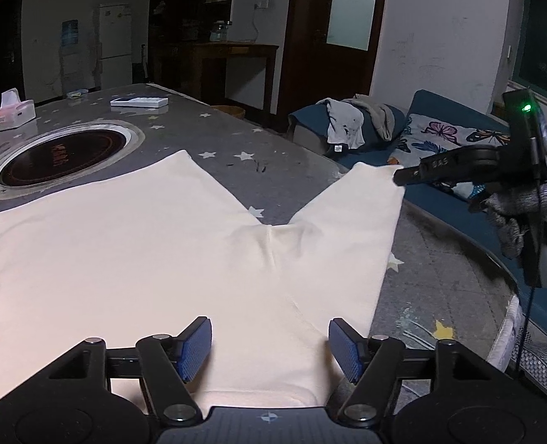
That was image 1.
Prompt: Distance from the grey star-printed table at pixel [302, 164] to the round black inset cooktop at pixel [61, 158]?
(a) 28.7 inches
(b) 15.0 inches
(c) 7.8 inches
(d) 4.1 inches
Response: b

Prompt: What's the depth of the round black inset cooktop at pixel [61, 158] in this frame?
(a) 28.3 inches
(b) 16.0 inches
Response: b

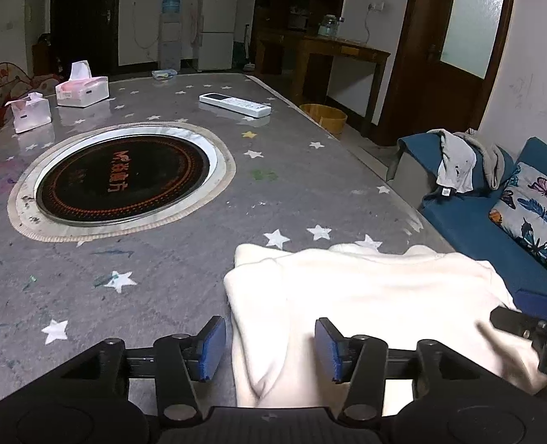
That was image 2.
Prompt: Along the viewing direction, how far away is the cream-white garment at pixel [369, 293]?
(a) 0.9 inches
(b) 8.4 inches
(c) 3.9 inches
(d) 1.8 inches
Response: b

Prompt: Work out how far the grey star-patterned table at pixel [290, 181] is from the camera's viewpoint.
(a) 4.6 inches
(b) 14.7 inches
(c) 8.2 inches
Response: b

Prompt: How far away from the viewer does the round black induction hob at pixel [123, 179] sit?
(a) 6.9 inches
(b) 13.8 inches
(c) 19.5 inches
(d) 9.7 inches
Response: b

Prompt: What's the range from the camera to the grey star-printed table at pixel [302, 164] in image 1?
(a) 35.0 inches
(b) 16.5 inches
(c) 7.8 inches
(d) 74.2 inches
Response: b

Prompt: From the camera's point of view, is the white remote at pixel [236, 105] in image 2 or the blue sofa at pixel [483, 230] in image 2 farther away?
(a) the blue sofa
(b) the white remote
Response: a

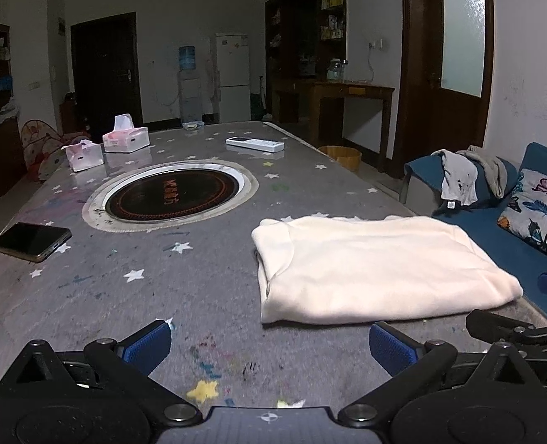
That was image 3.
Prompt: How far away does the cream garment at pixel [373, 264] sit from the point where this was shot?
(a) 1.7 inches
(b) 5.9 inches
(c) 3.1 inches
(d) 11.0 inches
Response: d

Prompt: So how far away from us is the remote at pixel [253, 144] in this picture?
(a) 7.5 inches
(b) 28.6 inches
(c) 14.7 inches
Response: b

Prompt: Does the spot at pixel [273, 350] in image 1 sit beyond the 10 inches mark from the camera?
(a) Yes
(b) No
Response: b

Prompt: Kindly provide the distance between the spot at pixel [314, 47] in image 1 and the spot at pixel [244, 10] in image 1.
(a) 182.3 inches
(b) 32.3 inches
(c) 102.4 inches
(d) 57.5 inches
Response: b

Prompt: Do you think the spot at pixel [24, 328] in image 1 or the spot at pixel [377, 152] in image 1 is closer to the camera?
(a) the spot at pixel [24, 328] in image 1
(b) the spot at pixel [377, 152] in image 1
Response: a

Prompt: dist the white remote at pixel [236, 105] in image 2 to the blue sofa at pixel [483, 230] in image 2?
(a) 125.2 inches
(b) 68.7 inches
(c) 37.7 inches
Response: c

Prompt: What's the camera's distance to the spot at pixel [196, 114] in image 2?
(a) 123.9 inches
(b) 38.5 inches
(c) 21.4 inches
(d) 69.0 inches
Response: c

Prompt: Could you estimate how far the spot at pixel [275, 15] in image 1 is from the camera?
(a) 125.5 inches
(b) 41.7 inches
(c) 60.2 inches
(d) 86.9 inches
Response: d

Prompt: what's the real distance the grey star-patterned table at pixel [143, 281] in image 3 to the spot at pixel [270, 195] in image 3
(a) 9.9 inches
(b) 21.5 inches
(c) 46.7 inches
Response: a

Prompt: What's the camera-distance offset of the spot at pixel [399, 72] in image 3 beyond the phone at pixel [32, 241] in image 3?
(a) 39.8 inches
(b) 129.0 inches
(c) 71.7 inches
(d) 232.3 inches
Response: c

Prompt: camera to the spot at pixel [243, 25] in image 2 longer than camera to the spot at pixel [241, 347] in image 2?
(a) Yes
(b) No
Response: a

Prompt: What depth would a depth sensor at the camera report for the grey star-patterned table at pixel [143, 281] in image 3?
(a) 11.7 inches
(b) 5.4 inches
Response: a

